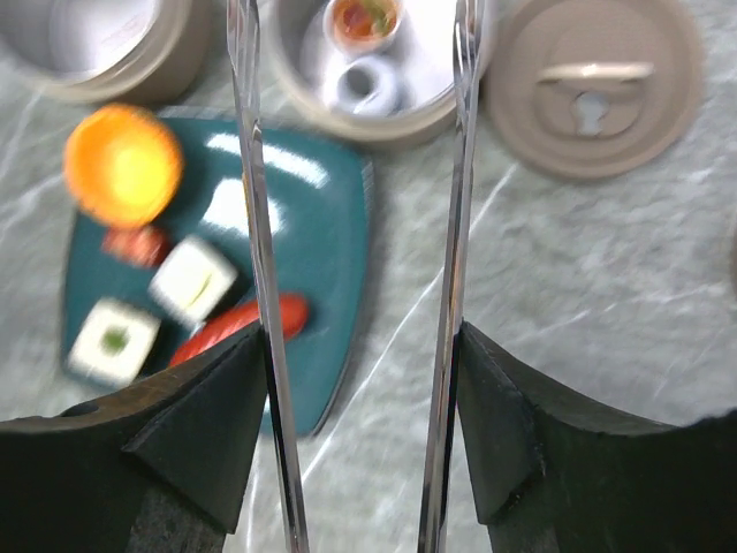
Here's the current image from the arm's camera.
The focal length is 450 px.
Tell me the distance from the camera to point x=538, y=264. Use m. -> It's about 0.267 m away.
Measure point x=698, y=166 to point x=144, y=456, straight line. Use m. -> Best guess: 0.304 m.
What is the depth value of point x=375, y=176, in m? -> Approximately 0.278 m.
Which is nearer to the camera, would you say: point x=632, y=59 or point x=144, y=456? -> The nearer one is point x=144, y=456.
i need the depth for point x=73, y=247
Use m. -> Point x=73, y=247 sits about 0.278 m away.
Looking at this photo, what's the depth of point x=50, y=28, in m? -> Close to 0.282 m.
Determine whether point x=698, y=166 is positioned at a distance of less than 0.6 m from the camera. True or false? -> True
